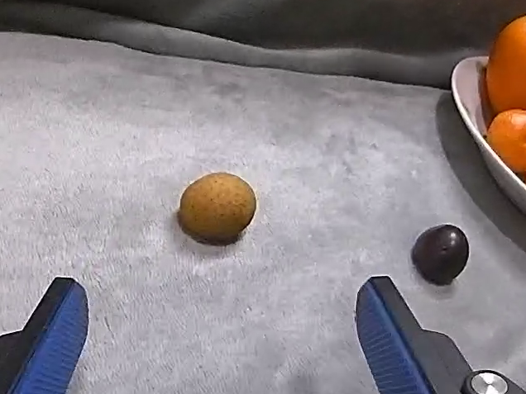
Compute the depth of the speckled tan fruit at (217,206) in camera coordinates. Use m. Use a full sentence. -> The distance from the camera to the speckled tan fruit at (217,206) is 0.182 metres.
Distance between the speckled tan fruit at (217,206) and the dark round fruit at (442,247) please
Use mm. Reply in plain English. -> Straight-line distance, the speckled tan fruit at (217,206) to the dark round fruit at (442,247): 97 millimetres.
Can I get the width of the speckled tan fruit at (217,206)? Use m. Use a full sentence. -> The true width of the speckled tan fruit at (217,206) is 0.027 metres.
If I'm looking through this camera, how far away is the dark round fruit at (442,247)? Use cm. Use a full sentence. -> The z-distance from the camera to the dark round fruit at (442,247) is 19.6 centimetres.
